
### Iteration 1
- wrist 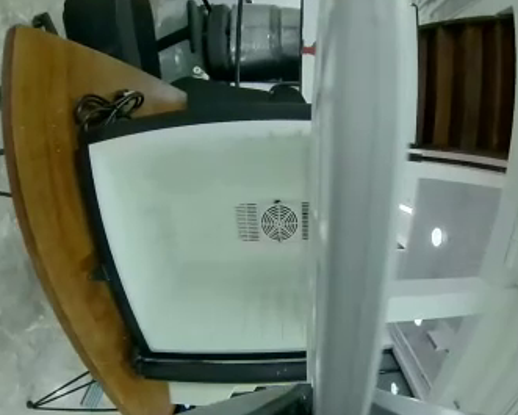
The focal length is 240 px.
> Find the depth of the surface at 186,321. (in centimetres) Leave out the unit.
45.8
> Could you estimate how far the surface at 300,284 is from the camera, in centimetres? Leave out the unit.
55.9

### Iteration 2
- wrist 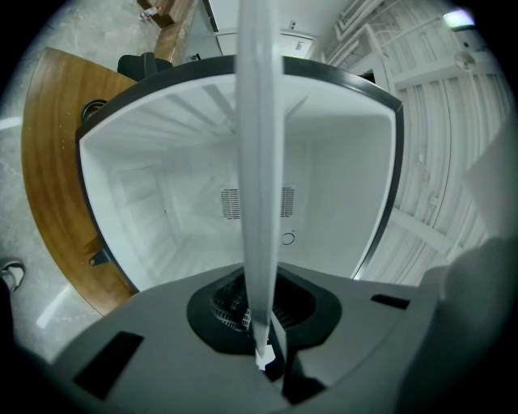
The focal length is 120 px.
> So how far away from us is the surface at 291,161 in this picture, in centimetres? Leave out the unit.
28.8
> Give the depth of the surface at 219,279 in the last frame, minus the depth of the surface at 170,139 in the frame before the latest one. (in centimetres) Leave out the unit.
-26.9
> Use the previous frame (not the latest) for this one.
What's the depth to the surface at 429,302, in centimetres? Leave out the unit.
126.5
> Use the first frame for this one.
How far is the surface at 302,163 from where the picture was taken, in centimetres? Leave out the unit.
50.4
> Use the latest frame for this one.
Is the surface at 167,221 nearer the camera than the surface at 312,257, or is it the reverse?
surface at 167,221
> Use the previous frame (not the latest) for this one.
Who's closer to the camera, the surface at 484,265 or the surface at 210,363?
surface at 210,363
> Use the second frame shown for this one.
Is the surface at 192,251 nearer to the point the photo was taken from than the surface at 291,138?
no
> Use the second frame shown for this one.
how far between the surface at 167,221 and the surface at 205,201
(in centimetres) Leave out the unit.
12.5
